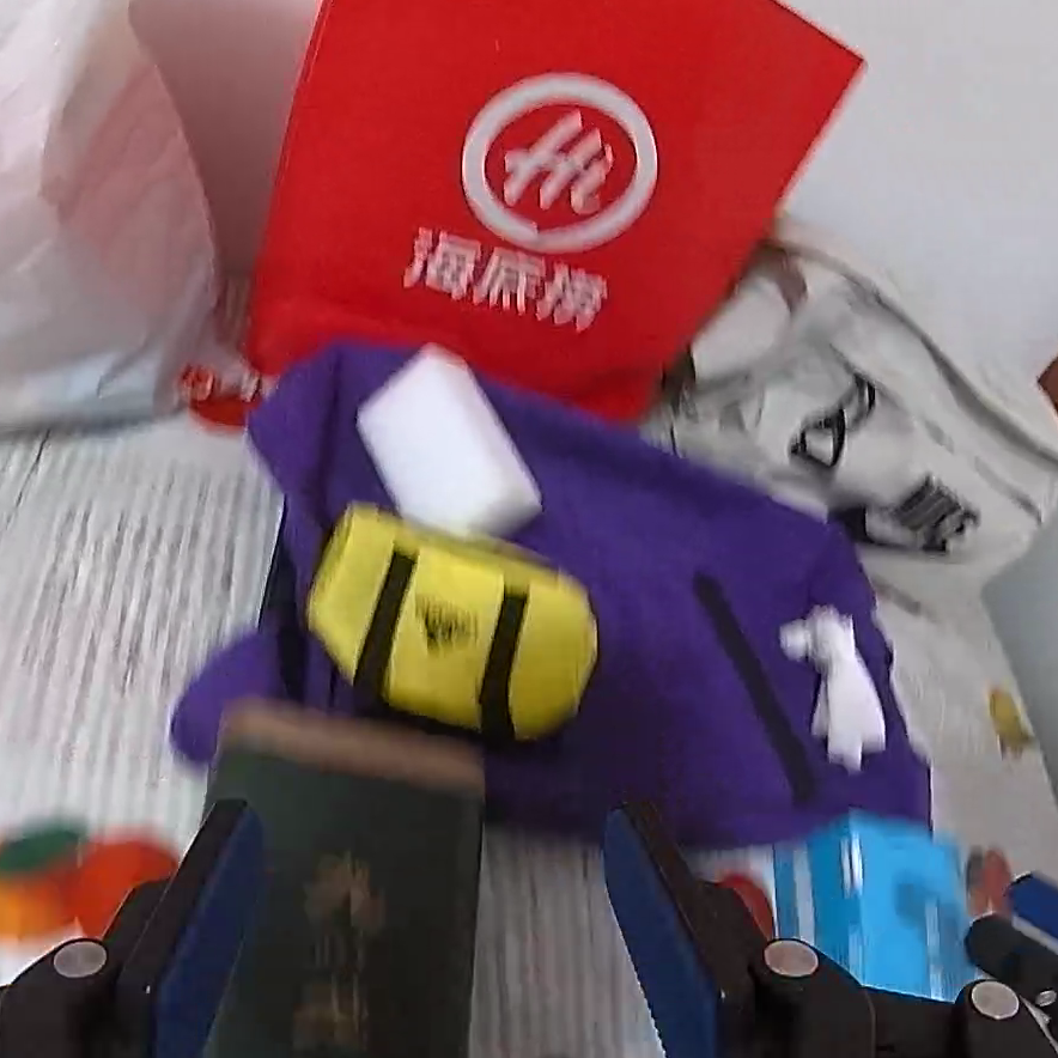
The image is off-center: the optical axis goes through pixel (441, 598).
From the gripper camera's point of view, where exactly is the yellow pouch? Please answer with x, y, z in cm using the axes x right, y down, z forward.
[0.5, 0.1, 28.3]

